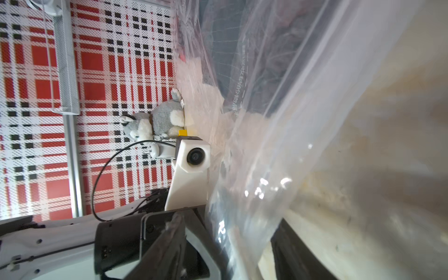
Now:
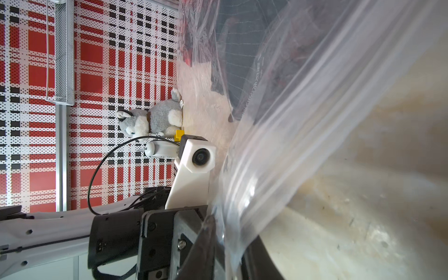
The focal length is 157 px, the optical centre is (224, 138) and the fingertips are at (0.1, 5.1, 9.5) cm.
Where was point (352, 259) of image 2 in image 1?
[352, 261]
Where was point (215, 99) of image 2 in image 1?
[208, 92]
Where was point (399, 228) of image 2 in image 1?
[402, 227]
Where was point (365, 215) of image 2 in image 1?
[363, 212]
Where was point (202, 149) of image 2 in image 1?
[196, 149]
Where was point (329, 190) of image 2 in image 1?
[324, 186]
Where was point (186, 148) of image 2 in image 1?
[180, 149]
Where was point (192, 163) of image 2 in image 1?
[187, 164]
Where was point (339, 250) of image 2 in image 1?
[337, 252]
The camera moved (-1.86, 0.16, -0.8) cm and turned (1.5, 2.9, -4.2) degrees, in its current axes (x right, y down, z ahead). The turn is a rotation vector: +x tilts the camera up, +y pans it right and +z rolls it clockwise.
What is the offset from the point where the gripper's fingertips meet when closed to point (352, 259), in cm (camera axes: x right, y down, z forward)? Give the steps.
Same point in image 1: (352, 261)
Lens distortion: small
Without the rotation = (352, 261) rotated by (-1.5, -2.9, 4.2) degrees = (333, 272)
Disparity in x = 333 - 352 = -19 px
Pixels from centre = 333 - 224 = 109 px
Depth = (focal length * move right - pixels from centre * move ahead) / disparity = (157 * (-1.86) - 109 * (-0.8)) / (-19) = (-292.02 - (-87.2)) / (-19) = -204.82 / (-19) = 10.8 cm
Right of the camera: about 8.8 cm
Down from the camera: about 7.8 cm
From the fingertips = (right, down, depth) - fingertips = (8.8, 7.8, 10.8) - (0.1, 5.1, 9.5) = (8.7, 2.7, 1.3) cm
Between the fingers? no
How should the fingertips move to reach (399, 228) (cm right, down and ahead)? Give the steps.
Same point in image 1: (402, 227)
Lens distortion: small
Without the rotation = (402, 227) rotated by (-1.5, -2.9, 4.2) degrees = (381, 240)
Disparity in x = 381 - 399 = -18 px
Pixels from centre = 381 - 224 = 157 px
Depth = (focal length * move right - pixels from centre * move ahead) / disparity = (157 * (-1.86) - 157 * (-0.8)) / (-18) = (-292.02 - (-125.6)) / (-18) = -166.42 / (-18) = 9.2 cm
Right of the camera: about 10.3 cm
Down from the camera: about 5.0 cm
From the fingertips = (right, down, depth) - fingertips = (10.3, 5.0, 9.2) - (0.1, 5.1, 9.5) = (10.2, -0.1, -0.3) cm
Between the fingers? no
